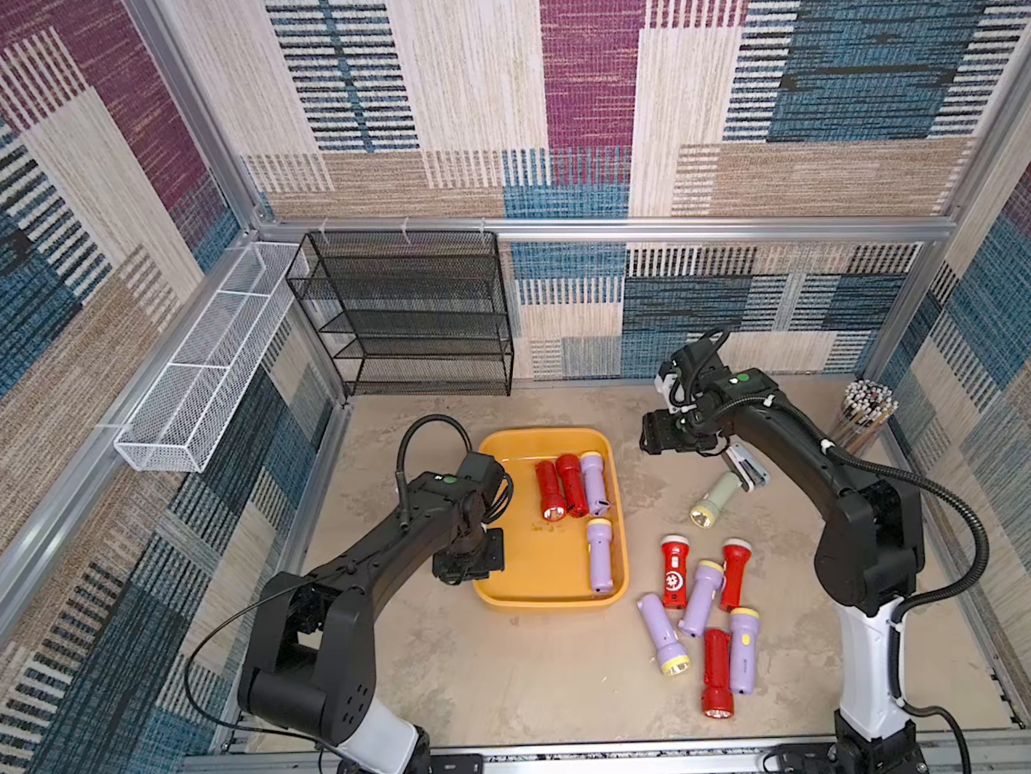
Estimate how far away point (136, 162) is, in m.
0.711
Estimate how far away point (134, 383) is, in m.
0.693
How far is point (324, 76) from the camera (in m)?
0.780
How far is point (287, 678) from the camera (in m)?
0.455
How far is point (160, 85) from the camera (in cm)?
75.5
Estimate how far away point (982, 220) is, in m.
0.903
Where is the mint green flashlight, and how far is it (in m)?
(703, 515), 0.980 m
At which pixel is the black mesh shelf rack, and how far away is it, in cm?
(400, 310), 111.3 cm
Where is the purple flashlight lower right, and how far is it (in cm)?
(745, 622), 85.5 cm
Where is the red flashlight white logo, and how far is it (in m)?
(674, 550), 0.936 m
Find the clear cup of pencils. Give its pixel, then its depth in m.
(868, 405), 0.928 m
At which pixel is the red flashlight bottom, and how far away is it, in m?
(717, 696), 0.791 m
